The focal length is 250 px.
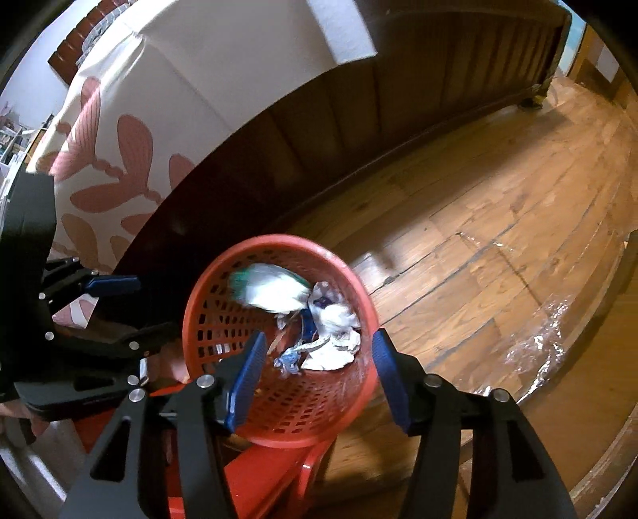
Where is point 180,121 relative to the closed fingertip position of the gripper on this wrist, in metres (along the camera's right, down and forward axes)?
(-0.126, -0.174, 0.036)

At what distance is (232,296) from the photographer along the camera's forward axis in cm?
37.7

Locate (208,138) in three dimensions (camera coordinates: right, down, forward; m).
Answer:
(-0.108, -0.132, 0.196)

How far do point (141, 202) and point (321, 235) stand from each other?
39.8cm

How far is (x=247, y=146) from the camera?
10.62 inches

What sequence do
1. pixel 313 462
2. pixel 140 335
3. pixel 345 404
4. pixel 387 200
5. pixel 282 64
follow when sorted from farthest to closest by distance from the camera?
pixel 387 200 > pixel 313 462 > pixel 345 404 > pixel 282 64 > pixel 140 335

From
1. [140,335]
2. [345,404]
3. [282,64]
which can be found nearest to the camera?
[140,335]

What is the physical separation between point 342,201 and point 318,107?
289 millimetres

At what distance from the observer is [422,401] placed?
0.07 meters

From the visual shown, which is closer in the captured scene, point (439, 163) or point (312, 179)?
point (312, 179)

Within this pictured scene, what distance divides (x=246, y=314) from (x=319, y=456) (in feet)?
0.99

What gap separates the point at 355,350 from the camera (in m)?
0.45

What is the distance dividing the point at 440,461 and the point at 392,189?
0.56 metres

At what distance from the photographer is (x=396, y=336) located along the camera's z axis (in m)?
0.48

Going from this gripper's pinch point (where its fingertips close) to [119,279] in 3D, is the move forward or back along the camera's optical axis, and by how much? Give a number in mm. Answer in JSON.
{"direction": "forward", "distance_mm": 33}

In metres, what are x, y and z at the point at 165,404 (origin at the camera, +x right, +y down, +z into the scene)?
(-0.055, 0.047, 0.065)

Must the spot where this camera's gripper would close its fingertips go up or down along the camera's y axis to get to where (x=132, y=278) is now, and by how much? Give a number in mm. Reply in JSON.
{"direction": "up", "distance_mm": 32}

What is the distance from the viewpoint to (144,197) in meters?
0.20

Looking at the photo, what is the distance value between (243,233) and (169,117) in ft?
1.03

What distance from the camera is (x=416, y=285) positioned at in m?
0.48

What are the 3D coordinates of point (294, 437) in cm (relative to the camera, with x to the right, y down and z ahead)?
(-3.0, 20.6, 25.8)

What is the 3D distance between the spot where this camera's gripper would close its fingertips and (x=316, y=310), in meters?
0.34

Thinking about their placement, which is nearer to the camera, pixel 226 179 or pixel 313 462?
pixel 226 179

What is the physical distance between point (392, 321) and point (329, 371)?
0.16m

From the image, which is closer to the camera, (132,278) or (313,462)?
(132,278)

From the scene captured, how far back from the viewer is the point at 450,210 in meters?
0.48

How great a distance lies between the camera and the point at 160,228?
0.30 metres
